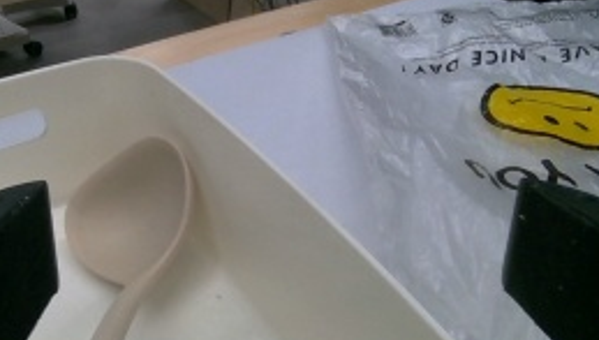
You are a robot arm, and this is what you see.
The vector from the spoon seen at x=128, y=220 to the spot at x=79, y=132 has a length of 6.5 centimeters.
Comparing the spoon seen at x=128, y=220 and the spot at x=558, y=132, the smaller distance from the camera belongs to the spoon seen at x=128, y=220.
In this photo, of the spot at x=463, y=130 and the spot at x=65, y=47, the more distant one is the spot at x=65, y=47.
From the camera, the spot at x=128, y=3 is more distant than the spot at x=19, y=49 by 34.2 centimeters.
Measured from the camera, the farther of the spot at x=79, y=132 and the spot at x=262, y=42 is the spot at x=262, y=42.
